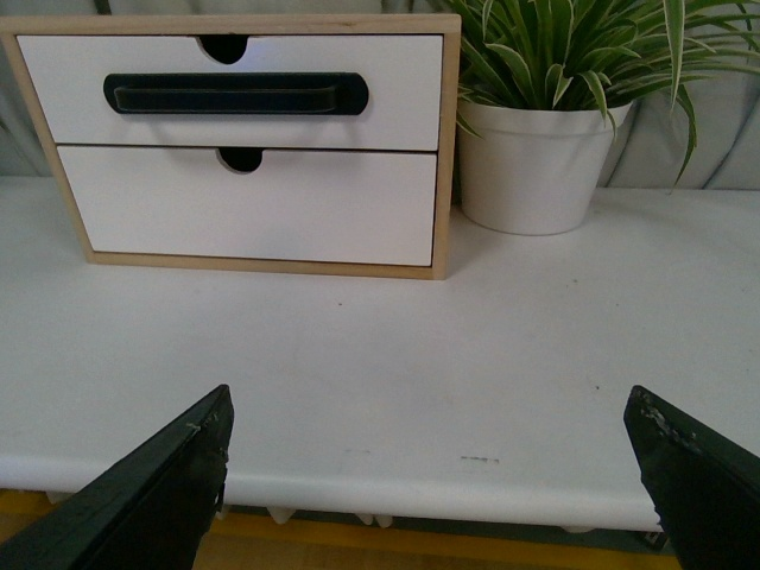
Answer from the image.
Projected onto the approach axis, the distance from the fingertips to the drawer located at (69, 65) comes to 0.318 meters.
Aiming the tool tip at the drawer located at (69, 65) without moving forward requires 0.246 meters left and 0.039 meters up.
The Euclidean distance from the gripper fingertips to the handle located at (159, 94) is 0.330 meters.
